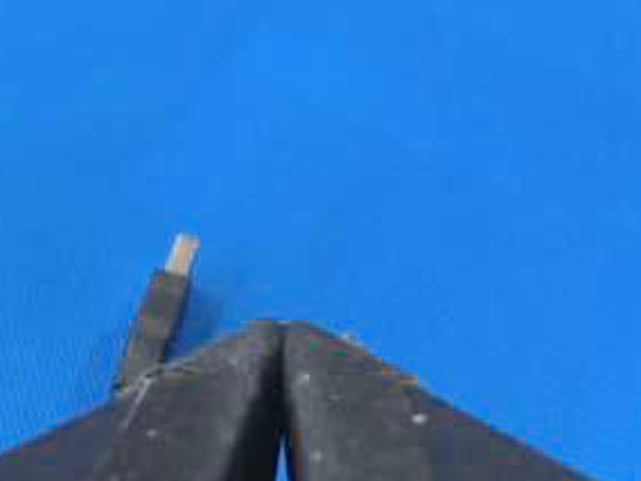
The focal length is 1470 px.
Input: Tell me the depth offset from the spot at pixel [120, 452] to the spot at pixel [572, 163].
[a] 399 millimetres
[b] 650 millimetres
[c] 151 millimetres
[d] 245 millimetres
Output: d
Input: Tell me the depth offset from the spot at pixel [357, 211] to the spot at pixel [635, 57].
[a] 58 millimetres
[b] 112 millimetres
Output: a
Input: The spot at pixel [508, 100] from the spot at pixel [517, 172], distance?
Output: 25 millimetres.
Input: What depth does the camera see the spot at pixel [513, 64] at?
[a] 367 millimetres
[b] 777 millimetres
Output: a
